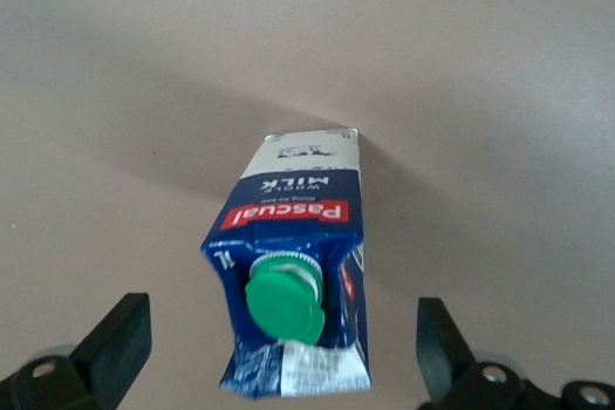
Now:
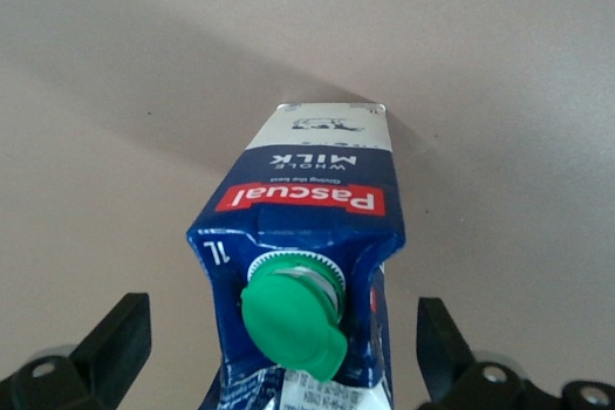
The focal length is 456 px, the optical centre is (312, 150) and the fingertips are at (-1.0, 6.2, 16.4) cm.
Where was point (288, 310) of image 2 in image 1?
[281, 297]
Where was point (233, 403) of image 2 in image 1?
[246, 374]
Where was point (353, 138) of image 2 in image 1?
[327, 162]
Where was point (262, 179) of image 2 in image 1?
[255, 202]
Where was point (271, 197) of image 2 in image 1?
[262, 215]
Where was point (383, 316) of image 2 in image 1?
[360, 303]
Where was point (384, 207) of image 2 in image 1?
[348, 215]
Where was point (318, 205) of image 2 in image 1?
[297, 218]
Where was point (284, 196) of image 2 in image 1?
[272, 213]
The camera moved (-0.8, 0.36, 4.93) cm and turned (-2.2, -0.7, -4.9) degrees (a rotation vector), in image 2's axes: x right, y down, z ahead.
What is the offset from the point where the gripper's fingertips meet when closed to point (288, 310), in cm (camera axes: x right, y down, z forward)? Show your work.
Same point in image 1: (281, 297)
Lens distortion: small
With the camera's turn undone = (281, 297) rotated by (2.2, 0.7, 4.9) degrees = (275, 275)
Shift in y = 275 - 310 = -35 px
Pixels from centre = 275 - 150 = 125 px
Depth = (focal length * move down - pixels from centre * move ahead) / shift = (456 * 0.36 - 125 * 4.93) / (-35) = (164.16 - 616.25) / (-35) = -452.09 / (-35) = 12.9 cm
Right of the camera = (x - centre x) * depth / focal length = (288 - 312) * 12.9 / 456 = -0.7 cm
Down from the camera = (y - centre y) * depth / focal length = (310 - 150) * 12.9 / 456 = 4.5 cm
Offset = (right, down, depth) - fingertips = (-0.7, 4.5, 12.9) - (-1.0, 6.2, 16.4) = (0.3, -1.7, -3.5) cm
Would closing now pinch that exact spot? no
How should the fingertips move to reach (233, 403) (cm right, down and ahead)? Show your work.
Same point in image 1: (246, 374)
Lens distortion: small
With the camera's turn undone = (246, 374) rotated by (2.2, 0.7, 4.9) degrees = (235, 346)
Shift in y = 346 - 403 = -57 px
Pixels from centre = 346 - 150 = 196 px
Depth = (focal length * move down - pixels from centre * move ahead) / shift = (456 * 0.36 - 196 * 4.93) / (-57) = (164.16 - 966.28) / (-57) = -802.12 / (-57) = 14.1 cm
Right of the camera = (x - centre x) * depth / focal length = (233 - 312) * 14.1 / 456 = -2.4 cm
Down from the camera = (y - centre y) * depth / focal length = (403 - 150) * 14.1 / 456 = 7.8 cm
Offset = (right, down, depth) - fingertips = (-2.4, 7.8, 14.1) - (-1.0, 6.2, 16.4) = (-1.4, 1.6, -2.3) cm
Would closing now pinch that exact spot? maybe
